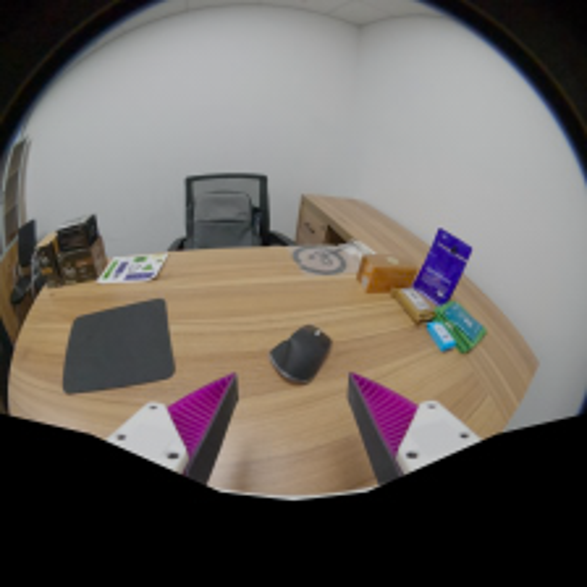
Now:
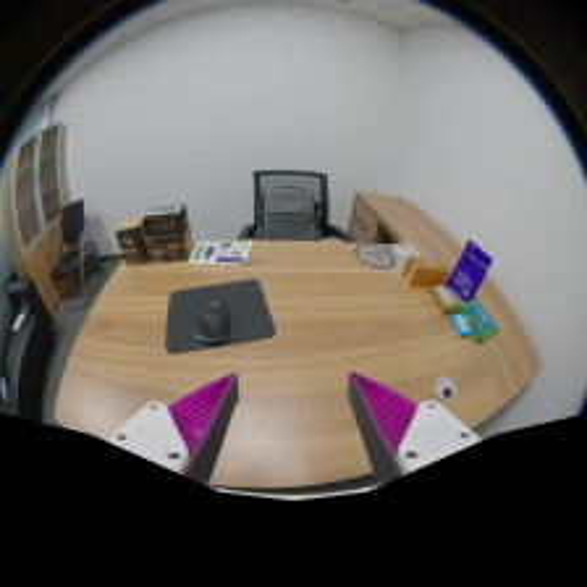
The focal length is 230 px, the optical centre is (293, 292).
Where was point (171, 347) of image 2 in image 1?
[67, 385]
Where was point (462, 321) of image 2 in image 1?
[442, 329]
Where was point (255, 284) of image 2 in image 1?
[160, 305]
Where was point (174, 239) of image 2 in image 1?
[82, 256]
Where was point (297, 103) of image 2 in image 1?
[240, 105]
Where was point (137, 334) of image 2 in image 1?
[44, 367]
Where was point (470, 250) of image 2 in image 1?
[442, 240]
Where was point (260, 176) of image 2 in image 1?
[192, 182]
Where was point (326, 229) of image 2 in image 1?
[267, 236]
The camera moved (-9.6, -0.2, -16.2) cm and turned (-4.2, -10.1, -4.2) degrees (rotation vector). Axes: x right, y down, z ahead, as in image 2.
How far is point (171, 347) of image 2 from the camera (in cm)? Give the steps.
Match in image 1: (67, 385)
Lens distortion: too large to triangulate
Estimated depth ≈ 44.4 cm
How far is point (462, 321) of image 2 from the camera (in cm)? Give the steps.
Match in image 1: (442, 329)
Lens distortion: too large to triangulate
Estimated depth ≈ 54.8 cm
